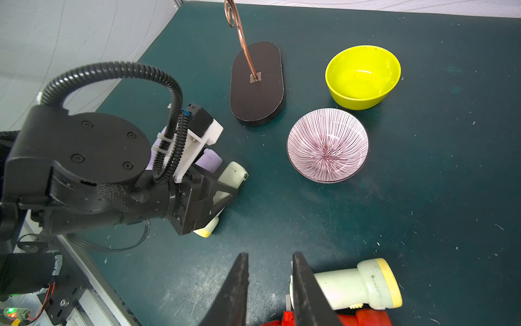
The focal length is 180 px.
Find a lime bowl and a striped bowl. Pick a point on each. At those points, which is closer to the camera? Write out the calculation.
Lime bowl: at (364, 69), depth ≈ 35.5 cm
Striped bowl: at (328, 141), depth ≈ 31.5 cm
Comparison: 31.5 < 35.5
Closer: striped bowl
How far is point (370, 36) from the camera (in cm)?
40.5
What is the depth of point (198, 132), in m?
0.21
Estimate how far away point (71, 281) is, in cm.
33.4
